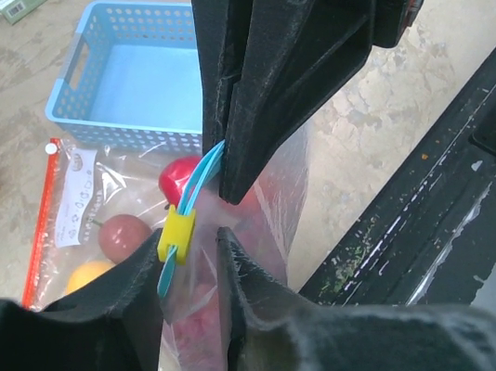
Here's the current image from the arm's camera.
- If the gripper were to line up with the red strip at (50, 175), would it shift left or right?
- left
- How far do I need to slide sideways to line up with the blue basket at (128, 92) (millimeters)?
- left: 118 millimetres
- How far forward, along the gripper's axis, is the red strip at (50, 175) from the tips of the jaws (millimeters)?
- 254 millimetres
- Along the gripper's forward direction, how far do the fingertips have left to the blue basket at (128, 92) (millimeters)?
- 383 millimetres
